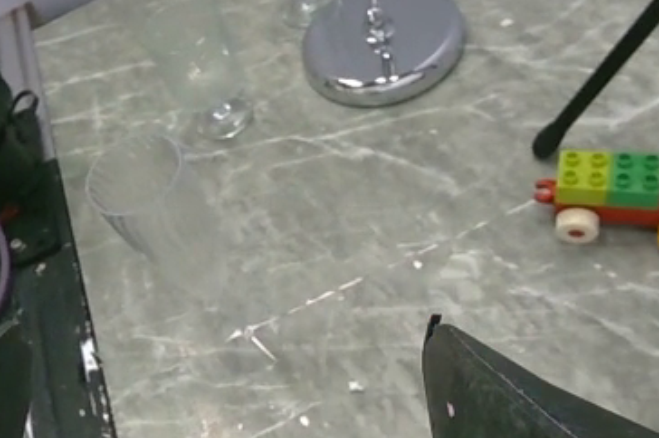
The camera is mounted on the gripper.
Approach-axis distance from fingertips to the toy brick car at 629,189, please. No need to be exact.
25 cm.
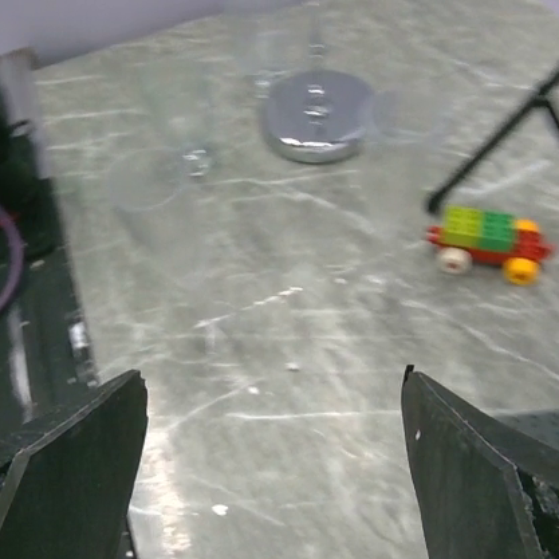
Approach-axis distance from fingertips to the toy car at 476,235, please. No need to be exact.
29 cm.
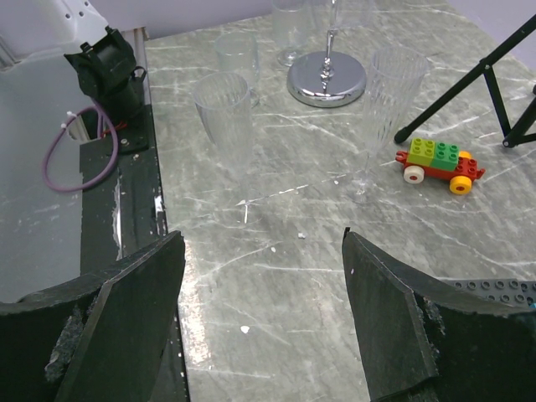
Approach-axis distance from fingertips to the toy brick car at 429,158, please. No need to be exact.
25 cm.
